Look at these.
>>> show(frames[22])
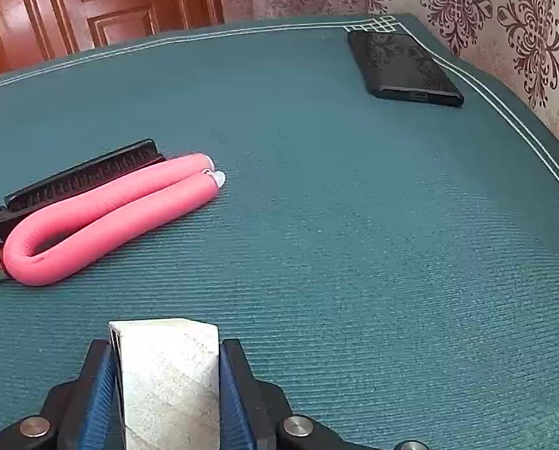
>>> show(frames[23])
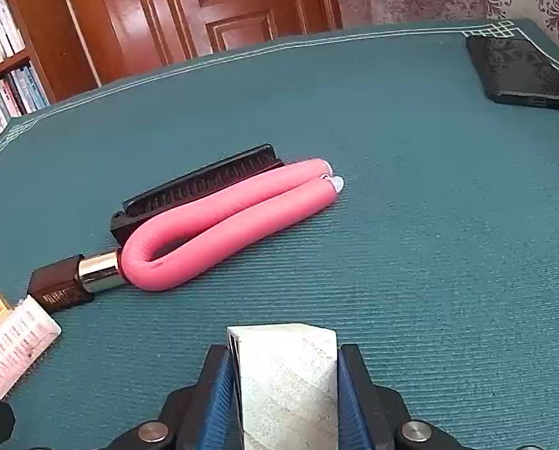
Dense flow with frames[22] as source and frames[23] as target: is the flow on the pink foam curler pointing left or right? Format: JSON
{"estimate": "right"}
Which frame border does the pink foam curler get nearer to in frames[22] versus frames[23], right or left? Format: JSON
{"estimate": "left"}
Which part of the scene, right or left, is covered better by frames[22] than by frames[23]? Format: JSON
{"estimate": "right"}
